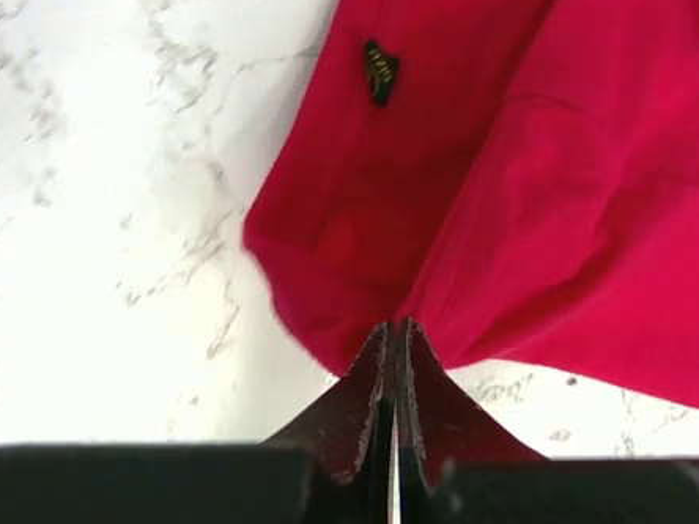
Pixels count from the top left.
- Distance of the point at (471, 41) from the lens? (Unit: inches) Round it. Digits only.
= 8
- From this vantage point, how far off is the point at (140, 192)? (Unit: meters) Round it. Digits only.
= 0.20
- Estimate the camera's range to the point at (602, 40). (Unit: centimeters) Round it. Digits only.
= 20
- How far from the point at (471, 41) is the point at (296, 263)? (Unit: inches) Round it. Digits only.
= 4
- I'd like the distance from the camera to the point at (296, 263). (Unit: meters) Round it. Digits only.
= 0.20
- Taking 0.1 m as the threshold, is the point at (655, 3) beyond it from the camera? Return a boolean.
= true
